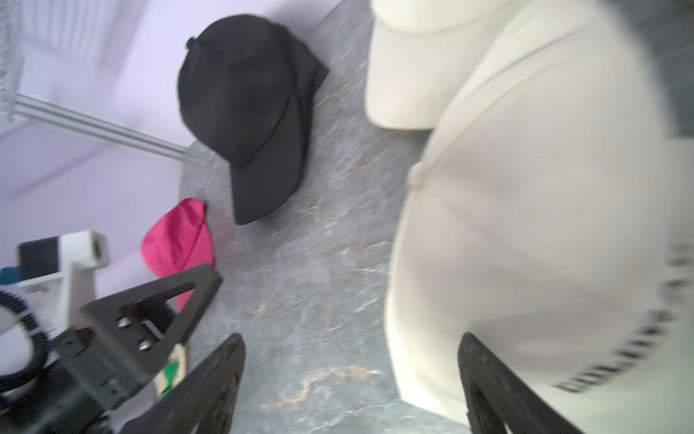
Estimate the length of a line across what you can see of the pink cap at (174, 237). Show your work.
Real size ≈ 13.7 cm
Opposite edges: (141, 245), (208, 230)
Apparent size = √((208 - 141)² + (245 - 230)²) = 69 px
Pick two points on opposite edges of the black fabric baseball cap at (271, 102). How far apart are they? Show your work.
Real size ≈ 18.2 cm
Opposite edges: (199, 140), (327, 73)
Apparent size = √((327 - 199)² + (140 - 73)²) = 144 px
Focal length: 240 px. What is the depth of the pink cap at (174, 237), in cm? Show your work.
Distance = focal length · real size / apparent size = 240 · 13.7 / 69 = 47.7 cm
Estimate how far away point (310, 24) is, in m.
0.355
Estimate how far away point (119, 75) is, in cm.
45.9
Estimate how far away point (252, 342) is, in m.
0.329
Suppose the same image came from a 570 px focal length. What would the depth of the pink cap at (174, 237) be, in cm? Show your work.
Distance = focal length · real size / apparent size = 570 · 13.7 / 69 = 113.2 cm
